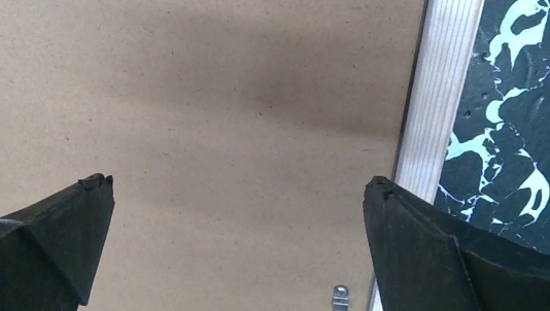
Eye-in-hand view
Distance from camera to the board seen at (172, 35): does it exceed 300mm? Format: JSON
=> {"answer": false}
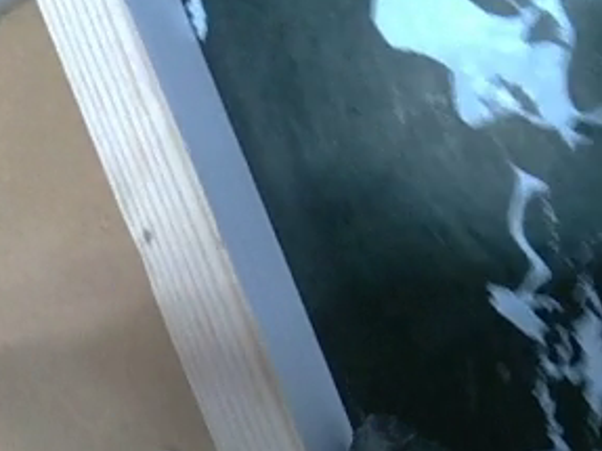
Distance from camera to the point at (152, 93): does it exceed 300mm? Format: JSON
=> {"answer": false}
